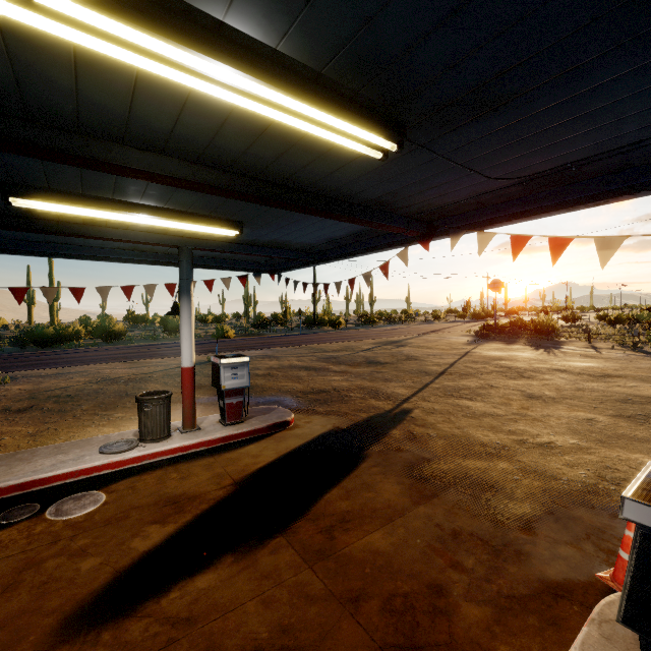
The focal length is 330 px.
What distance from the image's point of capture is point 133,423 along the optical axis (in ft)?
26.1

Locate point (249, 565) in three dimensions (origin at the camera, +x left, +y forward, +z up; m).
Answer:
(0.82, 3.51, -2.58)

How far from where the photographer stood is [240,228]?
5.66 metres

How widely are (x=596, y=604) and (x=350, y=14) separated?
5031mm

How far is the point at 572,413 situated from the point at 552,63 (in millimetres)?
9011

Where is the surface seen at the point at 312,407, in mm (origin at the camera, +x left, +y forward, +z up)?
(367, 9383, -2360)

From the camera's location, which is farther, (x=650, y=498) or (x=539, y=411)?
(x=539, y=411)

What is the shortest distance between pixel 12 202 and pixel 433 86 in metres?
5.06

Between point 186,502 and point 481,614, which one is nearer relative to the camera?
point 481,614

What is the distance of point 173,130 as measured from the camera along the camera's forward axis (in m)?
2.84

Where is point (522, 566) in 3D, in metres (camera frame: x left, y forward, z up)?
(-2.10, 3.48, -2.57)

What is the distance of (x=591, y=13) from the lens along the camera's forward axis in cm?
174

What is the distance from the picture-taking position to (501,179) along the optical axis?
153 inches

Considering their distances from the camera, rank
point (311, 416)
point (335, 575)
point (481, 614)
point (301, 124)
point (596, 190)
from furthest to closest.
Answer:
point (311, 416)
point (596, 190)
point (335, 575)
point (481, 614)
point (301, 124)

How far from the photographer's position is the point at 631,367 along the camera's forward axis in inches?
547

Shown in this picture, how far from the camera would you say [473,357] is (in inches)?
648

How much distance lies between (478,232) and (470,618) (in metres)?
4.65

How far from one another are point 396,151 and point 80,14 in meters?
2.15

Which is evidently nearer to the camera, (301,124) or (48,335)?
(301,124)

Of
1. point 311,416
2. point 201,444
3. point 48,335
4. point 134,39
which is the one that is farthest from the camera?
point 48,335

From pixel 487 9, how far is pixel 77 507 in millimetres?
6690

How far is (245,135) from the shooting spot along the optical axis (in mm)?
2926

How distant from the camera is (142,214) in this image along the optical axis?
4824mm
